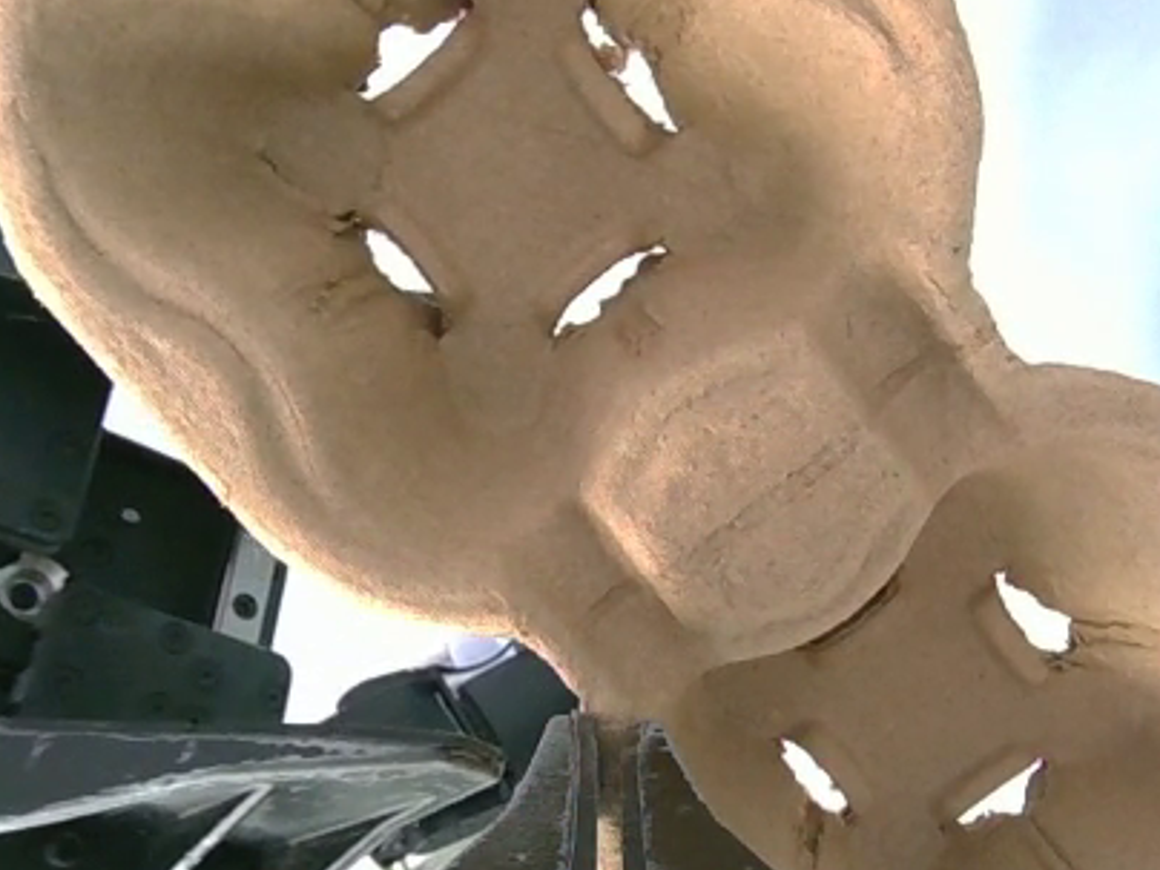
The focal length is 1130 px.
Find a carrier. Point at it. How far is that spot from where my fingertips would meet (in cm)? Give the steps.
Where the fingertips would meet: pixel (615, 732), depth ≈ 14.9 cm
Carrier: pixel (699, 397), depth ≈ 14.3 cm
Ahead = object depth - fingertip depth = 14.3 - 14.9 = -0.6 cm
Right of the fingertips ≈ 1.1 cm
Down from the fingertips ≈ -4.3 cm
Straight-line distance = √(ahead² + right² + down²) = √((-0.6)² + 1.1² + (-4.3)²) = 4.5 cm
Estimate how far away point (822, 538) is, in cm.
14.8
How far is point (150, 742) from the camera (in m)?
0.167
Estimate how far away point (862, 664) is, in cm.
16.7
